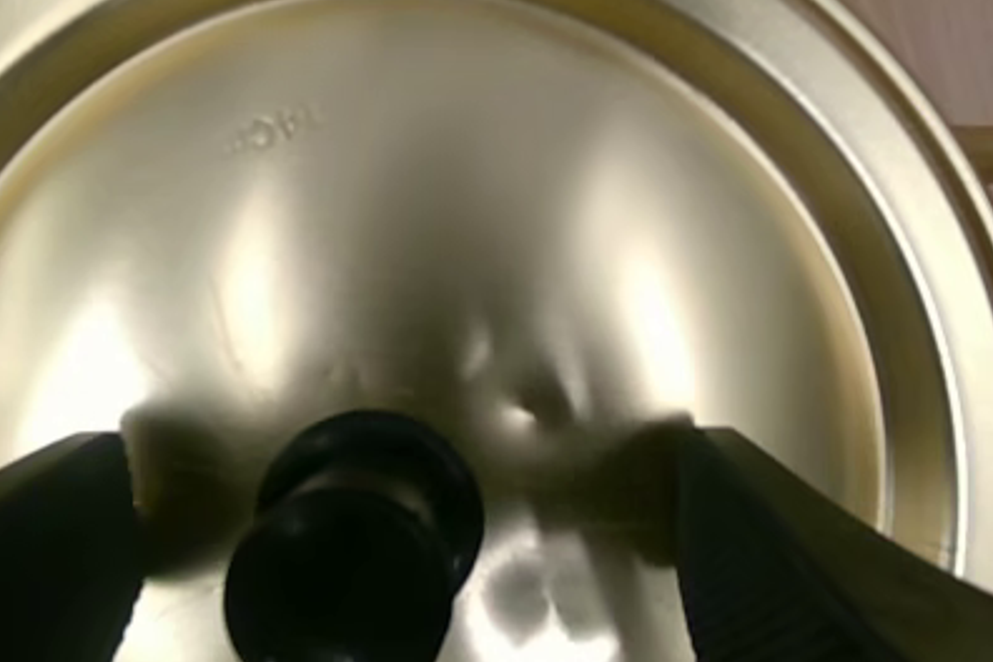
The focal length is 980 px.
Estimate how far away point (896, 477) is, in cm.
13.2
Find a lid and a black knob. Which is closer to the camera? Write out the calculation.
Lid: at (452, 131), depth ≈ 13.2 cm
Black knob: at (357, 552), depth ≈ 9.9 cm
Depths: 9.9 < 13.2
Closer to the camera: black knob
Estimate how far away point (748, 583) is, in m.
0.093
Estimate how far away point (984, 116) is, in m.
0.195
